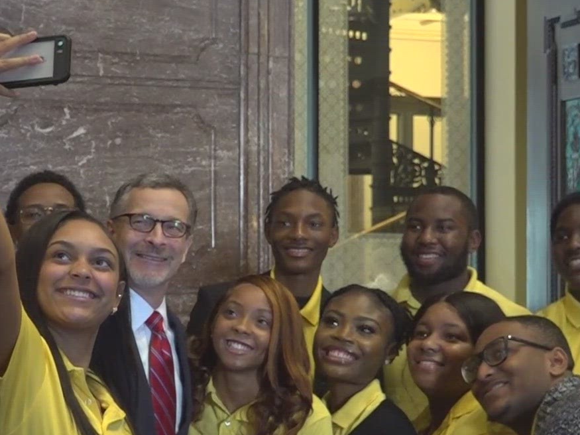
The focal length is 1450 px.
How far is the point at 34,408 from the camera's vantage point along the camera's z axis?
85.6 inches

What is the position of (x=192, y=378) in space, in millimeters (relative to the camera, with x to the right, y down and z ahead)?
(-199, 329, 2936)

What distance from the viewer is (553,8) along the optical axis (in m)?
5.92

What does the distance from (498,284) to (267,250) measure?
4.09m

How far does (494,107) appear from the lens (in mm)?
8408

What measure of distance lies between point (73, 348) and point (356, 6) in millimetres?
6179

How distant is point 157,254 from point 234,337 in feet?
0.86

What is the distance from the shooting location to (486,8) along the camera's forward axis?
843cm

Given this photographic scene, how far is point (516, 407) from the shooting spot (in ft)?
9.35

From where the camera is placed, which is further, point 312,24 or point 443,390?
point 312,24

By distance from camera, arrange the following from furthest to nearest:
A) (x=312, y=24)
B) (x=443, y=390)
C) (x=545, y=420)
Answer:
(x=312, y=24), (x=443, y=390), (x=545, y=420)

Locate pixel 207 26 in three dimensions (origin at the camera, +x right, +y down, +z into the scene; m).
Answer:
(-0.25, -0.58, 4.40)

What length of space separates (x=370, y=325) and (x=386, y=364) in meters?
0.47

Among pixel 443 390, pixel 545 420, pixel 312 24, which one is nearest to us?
pixel 545 420

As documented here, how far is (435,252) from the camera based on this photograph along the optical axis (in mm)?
3810

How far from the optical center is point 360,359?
3094 millimetres

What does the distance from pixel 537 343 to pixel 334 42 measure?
5496 millimetres

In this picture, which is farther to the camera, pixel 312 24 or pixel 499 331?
pixel 312 24

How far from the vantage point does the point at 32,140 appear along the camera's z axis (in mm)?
4171

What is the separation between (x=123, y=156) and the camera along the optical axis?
4278 mm

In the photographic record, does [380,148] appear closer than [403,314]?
No

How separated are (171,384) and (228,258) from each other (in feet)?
4.93

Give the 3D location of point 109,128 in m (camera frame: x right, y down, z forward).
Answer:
(-0.54, -0.26, 4.27)
